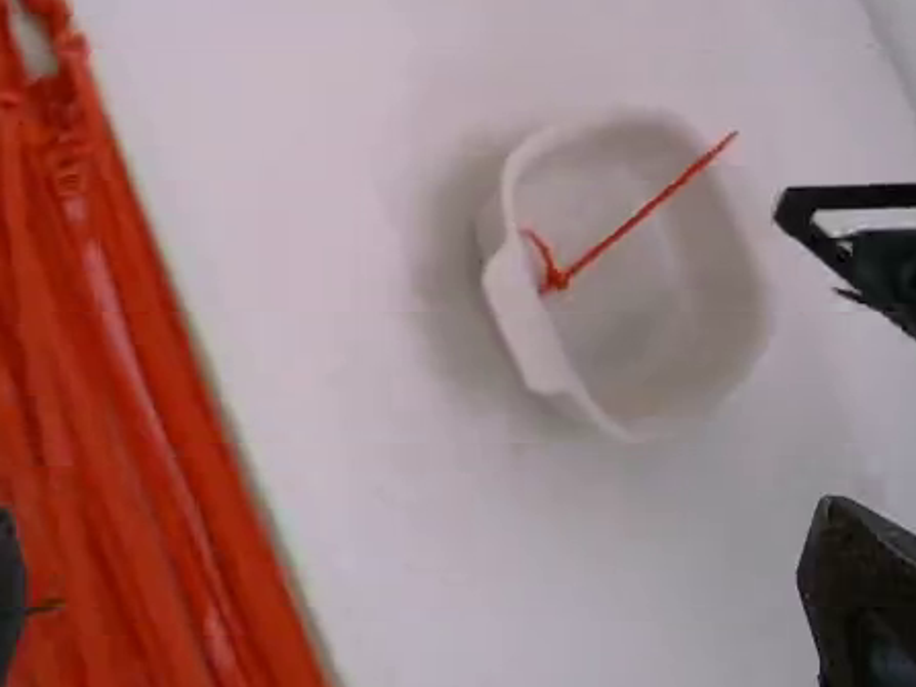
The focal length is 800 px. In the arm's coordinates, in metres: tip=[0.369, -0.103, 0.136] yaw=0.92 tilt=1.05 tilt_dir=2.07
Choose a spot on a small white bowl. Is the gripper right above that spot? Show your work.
Small white bowl: at (654, 333)
Going straight down, the gripper lands at: (72, 601)
Gap right in the image ≈ 0.277 m
Gap up in the image ≈ 0.138 m
Image right, in the arm's axes = (cos(yaw), sin(yaw)) = (cos(0.92), sin(0.92)) = (0.606, 0.796)
Image up, in the arm's axes = (-sin(yaw), cos(yaw)) = (-0.796, 0.606)
Move = gap right × image right + gap up × image up = 0.277 × (0.606, 0.796) + 0.138 × (-0.796, 0.606) = (0.058, 0.304) m
New position = tip + move = (0.369, -0.103) + (0.058, 0.304) = (0.427, 0.201) m
Length of the move = √(0.058² + 0.304²) = 0.309 m
Lined up (within 0.02 m)? 0.309 ≥ 0.02, so no
